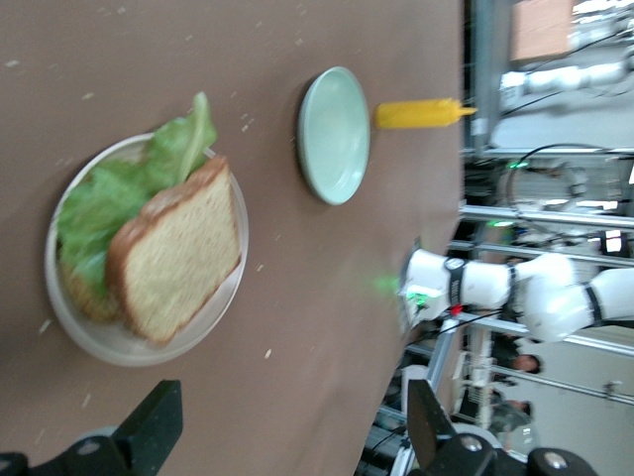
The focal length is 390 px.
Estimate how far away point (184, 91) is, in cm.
36.5
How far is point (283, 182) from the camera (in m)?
0.516
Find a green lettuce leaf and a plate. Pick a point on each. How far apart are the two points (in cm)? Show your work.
Green lettuce leaf: at (117, 187), depth ≈ 28.3 cm
Plate: at (333, 128), depth ≈ 60.1 cm
Difference across the image ≈ 22.0 cm
Depth difference = 60.1 - 28.3 = 31.8 cm
Distance = sqrt(difference across the image^2 + depth difference^2) = sqrt(22.0^2 + 31.8^2) = 38.7 cm
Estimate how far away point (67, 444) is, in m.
0.306
